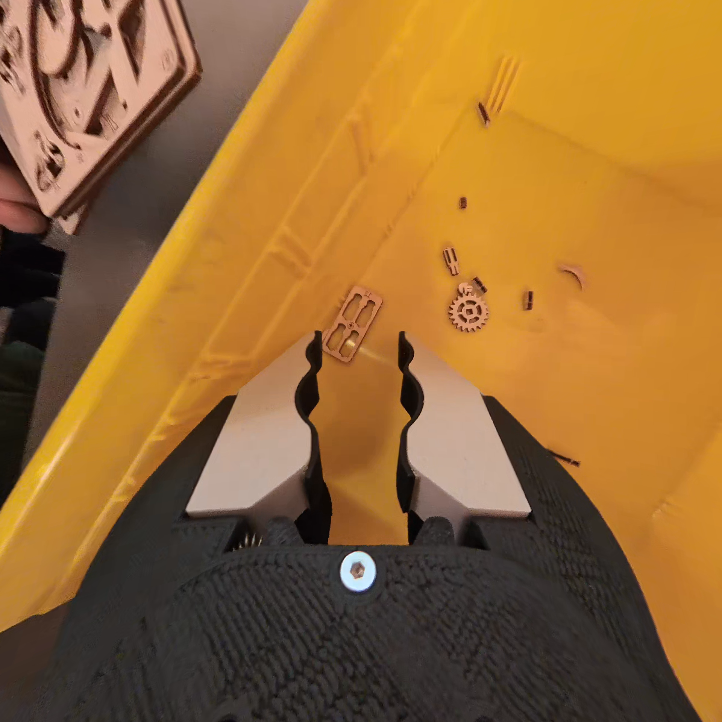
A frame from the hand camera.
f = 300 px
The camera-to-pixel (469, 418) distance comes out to 0.086 m.
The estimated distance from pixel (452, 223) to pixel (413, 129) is 0.048 m.
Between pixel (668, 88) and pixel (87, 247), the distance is 0.301 m.
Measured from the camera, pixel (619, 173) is 0.149 m away.
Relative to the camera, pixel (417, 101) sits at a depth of 0.118 m.
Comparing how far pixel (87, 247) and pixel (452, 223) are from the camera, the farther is pixel (87, 247).
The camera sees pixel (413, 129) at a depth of 0.127 m.
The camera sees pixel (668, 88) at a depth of 0.116 m.
